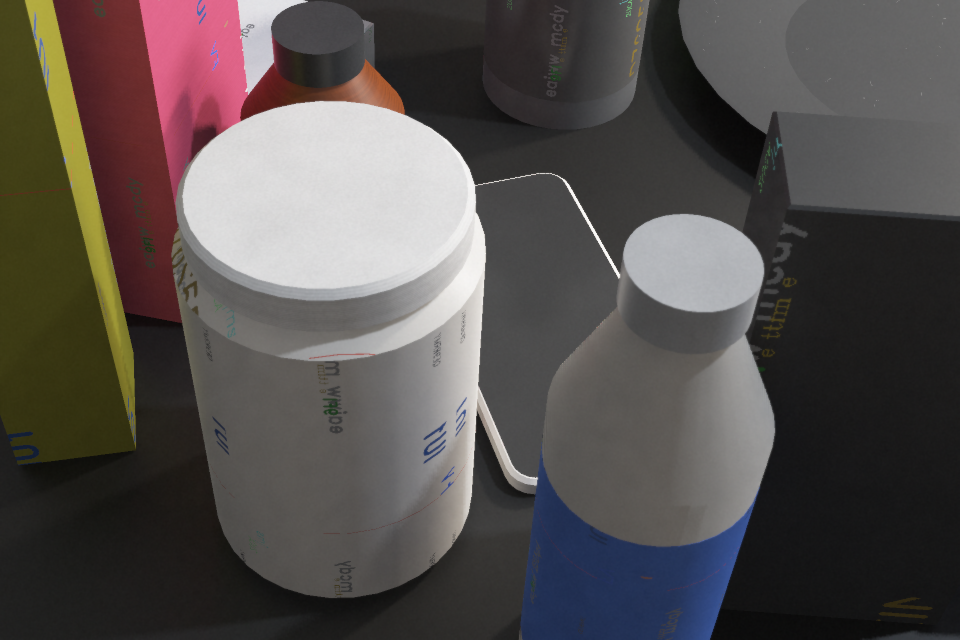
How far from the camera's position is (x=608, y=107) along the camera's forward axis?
57.4cm

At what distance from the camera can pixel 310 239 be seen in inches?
12.76

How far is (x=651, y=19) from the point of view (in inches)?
25.06

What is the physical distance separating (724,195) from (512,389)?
0.148m

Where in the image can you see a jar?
[333,341]

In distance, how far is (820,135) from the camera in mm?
308

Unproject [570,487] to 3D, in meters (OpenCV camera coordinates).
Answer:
(0.021, 0.040, 0.311)

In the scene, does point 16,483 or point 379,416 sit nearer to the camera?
point 379,416

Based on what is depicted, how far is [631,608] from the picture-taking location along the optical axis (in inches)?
13.01

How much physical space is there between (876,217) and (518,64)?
0.290 meters

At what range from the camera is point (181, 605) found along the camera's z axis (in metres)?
0.406

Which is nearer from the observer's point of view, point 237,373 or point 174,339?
point 237,373

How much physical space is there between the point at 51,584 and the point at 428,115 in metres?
0.266

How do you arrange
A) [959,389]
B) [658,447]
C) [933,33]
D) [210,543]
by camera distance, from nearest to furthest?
[658,447] < [959,389] < [210,543] < [933,33]

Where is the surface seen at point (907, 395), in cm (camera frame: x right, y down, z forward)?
(10.9, 1.9, 33.3)

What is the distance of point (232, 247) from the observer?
0.321m

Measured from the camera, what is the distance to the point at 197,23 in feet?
1.420

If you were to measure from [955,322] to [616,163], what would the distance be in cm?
26.3
